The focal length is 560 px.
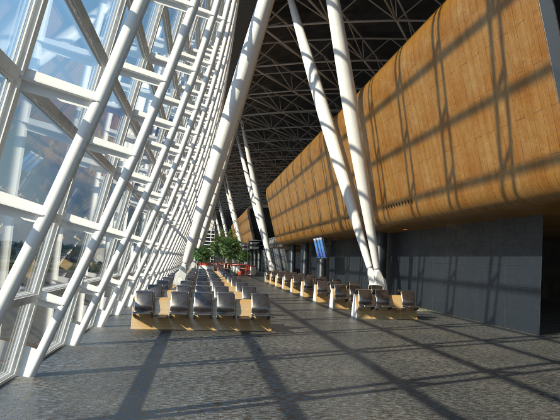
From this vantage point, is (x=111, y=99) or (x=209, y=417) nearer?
(x=209, y=417)

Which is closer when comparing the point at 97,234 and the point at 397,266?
the point at 97,234

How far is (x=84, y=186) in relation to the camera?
28.3ft

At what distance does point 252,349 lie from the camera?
1022 centimetres

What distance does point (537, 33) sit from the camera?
417 inches

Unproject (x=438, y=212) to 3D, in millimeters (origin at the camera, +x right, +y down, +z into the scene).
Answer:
(4587, 86, 16223)

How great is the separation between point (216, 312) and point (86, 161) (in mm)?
5674

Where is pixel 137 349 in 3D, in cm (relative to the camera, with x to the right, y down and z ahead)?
(-256, 250, 971)

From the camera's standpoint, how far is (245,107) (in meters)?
57.0

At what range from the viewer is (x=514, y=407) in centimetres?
656

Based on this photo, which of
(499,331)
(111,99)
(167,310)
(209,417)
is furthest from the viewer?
(499,331)

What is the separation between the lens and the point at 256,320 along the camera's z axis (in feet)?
42.5

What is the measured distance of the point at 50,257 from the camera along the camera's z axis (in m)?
7.49

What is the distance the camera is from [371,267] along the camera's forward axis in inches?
881

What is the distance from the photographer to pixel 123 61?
5.14 m

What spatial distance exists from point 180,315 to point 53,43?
8.11 meters

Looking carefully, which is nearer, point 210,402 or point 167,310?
point 210,402

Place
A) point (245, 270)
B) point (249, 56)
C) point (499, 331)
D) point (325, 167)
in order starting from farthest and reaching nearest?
1. point (245, 270)
2. point (325, 167)
3. point (249, 56)
4. point (499, 331)

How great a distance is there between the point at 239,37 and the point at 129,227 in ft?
78.6

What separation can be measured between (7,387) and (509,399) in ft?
20.8

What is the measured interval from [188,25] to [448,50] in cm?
806

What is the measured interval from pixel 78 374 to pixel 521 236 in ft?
39.3

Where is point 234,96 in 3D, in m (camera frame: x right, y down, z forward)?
(-1.59, -3.94, 19.75)
